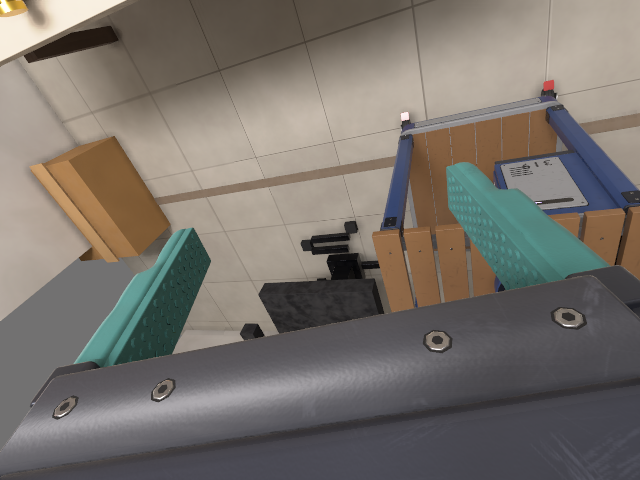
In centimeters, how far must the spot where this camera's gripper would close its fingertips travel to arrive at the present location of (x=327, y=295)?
134.2

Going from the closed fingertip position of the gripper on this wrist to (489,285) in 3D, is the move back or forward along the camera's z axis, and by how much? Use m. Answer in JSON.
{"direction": "forward", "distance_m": 0.670}

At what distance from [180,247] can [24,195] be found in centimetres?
216.3

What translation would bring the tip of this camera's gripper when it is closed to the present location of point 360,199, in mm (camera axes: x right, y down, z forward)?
(206, -196, 1595)

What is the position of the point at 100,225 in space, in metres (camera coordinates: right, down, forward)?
(-1.213, -0.080, 1.900)

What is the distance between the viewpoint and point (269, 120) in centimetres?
161.4

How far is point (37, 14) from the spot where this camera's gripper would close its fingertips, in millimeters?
957

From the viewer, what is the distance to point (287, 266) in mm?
2183

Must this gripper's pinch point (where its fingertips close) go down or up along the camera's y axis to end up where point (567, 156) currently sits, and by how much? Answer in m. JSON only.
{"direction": "up", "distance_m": 0.212}

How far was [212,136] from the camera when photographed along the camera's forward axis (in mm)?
1745

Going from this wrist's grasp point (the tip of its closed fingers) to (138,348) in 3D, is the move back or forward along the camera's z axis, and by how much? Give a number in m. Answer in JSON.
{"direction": "back", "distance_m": 0.049}

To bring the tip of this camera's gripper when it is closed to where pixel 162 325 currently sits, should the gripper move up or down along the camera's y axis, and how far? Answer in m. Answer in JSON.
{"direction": "down", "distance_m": 0.039}

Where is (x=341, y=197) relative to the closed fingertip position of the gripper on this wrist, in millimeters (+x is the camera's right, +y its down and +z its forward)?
(111, -209, 1617)

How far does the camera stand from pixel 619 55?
1153mm

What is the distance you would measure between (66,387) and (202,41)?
1.716 metres

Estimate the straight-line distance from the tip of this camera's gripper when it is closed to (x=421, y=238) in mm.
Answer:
680

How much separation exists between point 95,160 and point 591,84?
2.210 m

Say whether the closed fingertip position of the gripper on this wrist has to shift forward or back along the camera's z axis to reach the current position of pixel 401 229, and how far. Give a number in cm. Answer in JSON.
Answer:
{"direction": "forward", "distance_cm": 70.7}

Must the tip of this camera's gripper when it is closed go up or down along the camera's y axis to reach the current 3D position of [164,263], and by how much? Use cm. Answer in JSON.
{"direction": "down", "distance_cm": 1.9}

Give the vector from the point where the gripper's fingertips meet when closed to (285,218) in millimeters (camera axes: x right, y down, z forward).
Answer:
(-195, -112, 1796)
